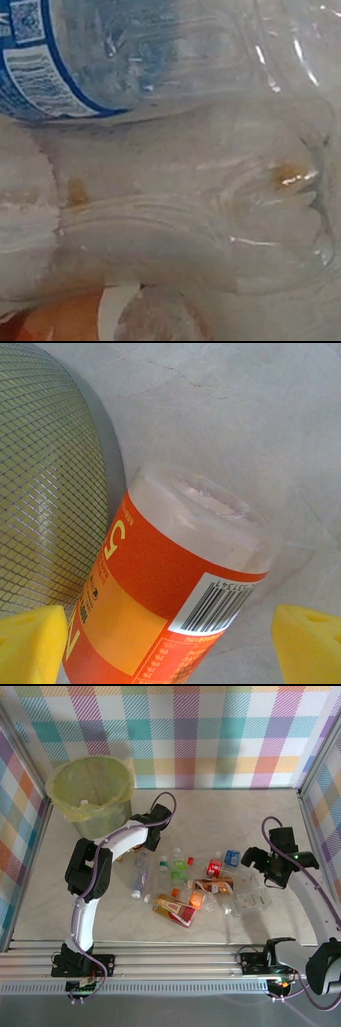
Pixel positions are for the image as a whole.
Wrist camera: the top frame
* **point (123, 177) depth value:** 21.8 cm
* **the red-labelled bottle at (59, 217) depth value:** 21.3 cm
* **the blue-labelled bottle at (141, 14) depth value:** 17.2 cm
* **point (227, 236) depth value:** 18.5 cm
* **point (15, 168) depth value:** 21.9 cm
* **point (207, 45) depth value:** 16.5 cm
